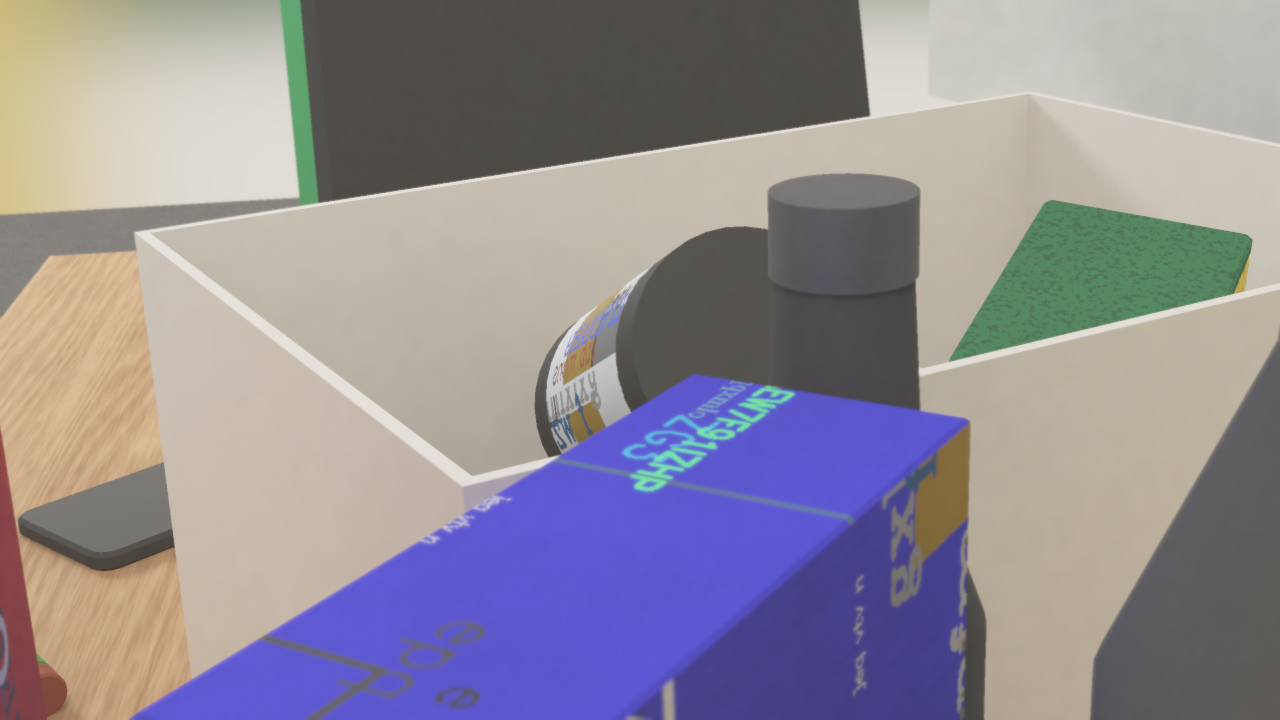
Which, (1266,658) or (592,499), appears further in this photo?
(592,499)

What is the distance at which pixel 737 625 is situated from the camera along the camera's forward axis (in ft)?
0.826

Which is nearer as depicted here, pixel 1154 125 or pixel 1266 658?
pixel 1266 658

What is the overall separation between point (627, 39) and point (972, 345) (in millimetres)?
645

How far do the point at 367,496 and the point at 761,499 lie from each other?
0.563 feet

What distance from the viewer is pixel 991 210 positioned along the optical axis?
2.539 ft

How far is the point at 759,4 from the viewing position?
1170mm

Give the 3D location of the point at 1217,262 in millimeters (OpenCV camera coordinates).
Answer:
(184, -31, 583)

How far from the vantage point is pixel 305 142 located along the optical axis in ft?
9.865

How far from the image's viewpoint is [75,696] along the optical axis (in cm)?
65.4

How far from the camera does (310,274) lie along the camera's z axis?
62.8 centimetres

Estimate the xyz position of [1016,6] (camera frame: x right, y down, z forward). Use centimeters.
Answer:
(116.0, -108.9, 563.0)

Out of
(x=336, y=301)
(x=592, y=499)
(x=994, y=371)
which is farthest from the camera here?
(x=336, y=301)

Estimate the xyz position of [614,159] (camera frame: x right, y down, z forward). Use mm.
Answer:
(-9, -74, 676)

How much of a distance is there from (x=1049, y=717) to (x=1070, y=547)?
4.9cm

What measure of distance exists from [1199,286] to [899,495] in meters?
0.309

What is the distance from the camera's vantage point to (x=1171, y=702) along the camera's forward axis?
0.242 metres

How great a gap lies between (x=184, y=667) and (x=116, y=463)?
223 mm

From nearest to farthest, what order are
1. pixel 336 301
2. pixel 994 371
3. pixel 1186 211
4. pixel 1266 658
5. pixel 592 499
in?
1. pixel 1266 658
2. pixel 592 499
3. pixel 994 371
4. pixel 336 301
5. pixel 1186 211

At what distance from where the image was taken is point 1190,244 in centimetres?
59.3

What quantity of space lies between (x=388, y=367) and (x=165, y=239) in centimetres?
9.4

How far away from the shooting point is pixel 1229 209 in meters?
0.682

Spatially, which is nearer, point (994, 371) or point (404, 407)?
point (994, 371)
